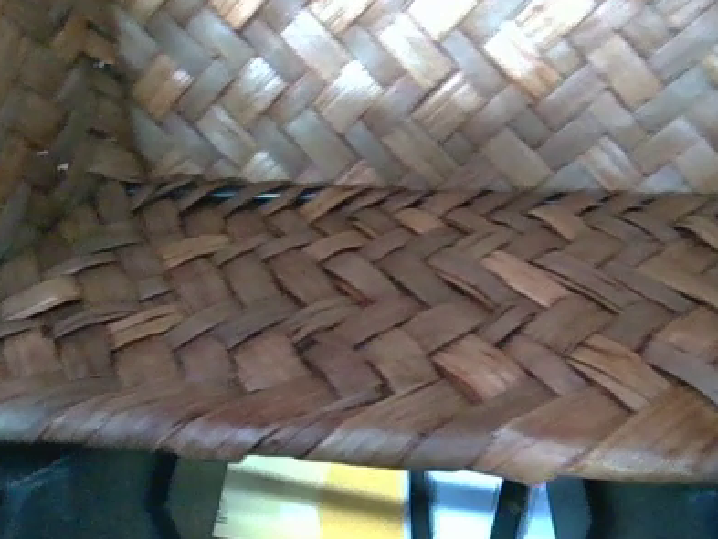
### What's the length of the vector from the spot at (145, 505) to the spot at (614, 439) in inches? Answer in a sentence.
The spot at (145, 505) and the spot at (614, 439) sit about 2.3 in from each other.

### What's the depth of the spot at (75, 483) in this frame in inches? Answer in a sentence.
The depth at the spot at (75, 483) is 3.2 in.

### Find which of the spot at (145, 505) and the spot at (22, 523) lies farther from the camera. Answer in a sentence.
Comparing the spot at (22, 523) and the spot at (145, 505), the more distant object is the spot at (145, 505).

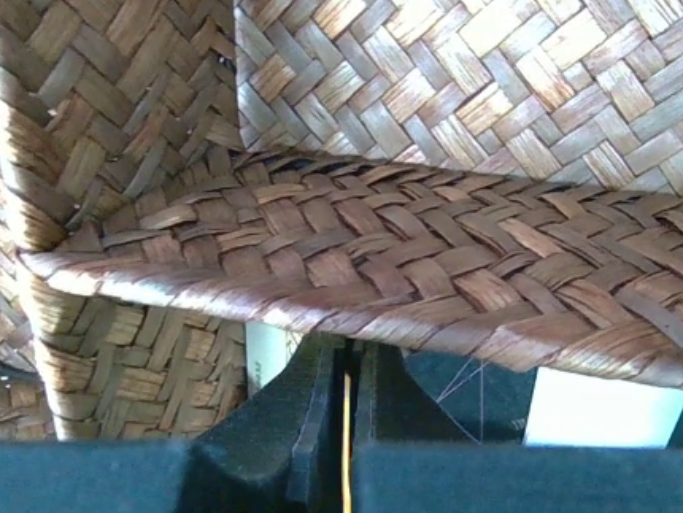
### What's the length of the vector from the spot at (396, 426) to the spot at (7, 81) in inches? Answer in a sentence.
The spot at (396, 426) and the spot at (7, 81) sit about 3.1 in from each other.

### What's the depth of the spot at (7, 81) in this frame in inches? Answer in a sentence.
The depth at the spot at (7, 81) is 3.9 in.

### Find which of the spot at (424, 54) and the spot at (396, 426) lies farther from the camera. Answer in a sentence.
Comparing the spot at (396, 426) and the spot at (424, 54), the more distant object is the spot at (424, 54).

